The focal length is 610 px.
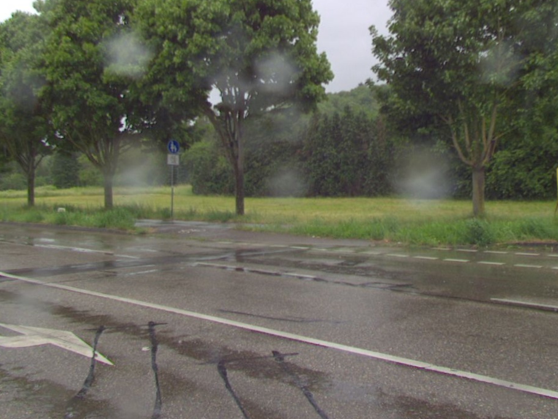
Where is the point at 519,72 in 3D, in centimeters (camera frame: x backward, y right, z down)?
(-2038, 814, -447)

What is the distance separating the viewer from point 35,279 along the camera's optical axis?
32.2 ft

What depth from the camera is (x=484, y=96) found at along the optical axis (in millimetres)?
19361

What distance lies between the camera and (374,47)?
2094cm

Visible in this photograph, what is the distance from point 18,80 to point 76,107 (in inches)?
129

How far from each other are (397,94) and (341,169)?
3768cm

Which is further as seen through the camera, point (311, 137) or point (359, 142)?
point (311, 137)

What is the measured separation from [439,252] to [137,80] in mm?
12984

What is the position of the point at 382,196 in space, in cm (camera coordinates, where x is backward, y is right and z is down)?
(-5443, 919, -118)

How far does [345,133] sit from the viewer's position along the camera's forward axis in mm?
59389

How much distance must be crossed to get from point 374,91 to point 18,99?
17.6m

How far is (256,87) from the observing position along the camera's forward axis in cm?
2236

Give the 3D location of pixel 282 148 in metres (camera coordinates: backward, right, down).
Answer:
(-65.68, 0.37, -6.35)

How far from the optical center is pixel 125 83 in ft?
75.8

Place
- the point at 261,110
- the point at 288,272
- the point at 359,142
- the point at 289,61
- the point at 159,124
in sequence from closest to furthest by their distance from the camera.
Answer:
the point at 288,272, the point at 289,61, the point at 261,110, the point at 159,124, the point at 359,142

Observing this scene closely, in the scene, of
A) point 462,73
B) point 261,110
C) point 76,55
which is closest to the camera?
point 462,73

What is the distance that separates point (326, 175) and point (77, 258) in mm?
47279

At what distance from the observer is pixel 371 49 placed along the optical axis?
69.0ft

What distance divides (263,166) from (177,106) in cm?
4216

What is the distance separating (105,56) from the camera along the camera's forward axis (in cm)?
2720

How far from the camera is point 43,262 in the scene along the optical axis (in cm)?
1220

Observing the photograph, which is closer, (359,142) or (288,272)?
(288,272)

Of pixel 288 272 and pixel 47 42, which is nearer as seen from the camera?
pixel 288 272
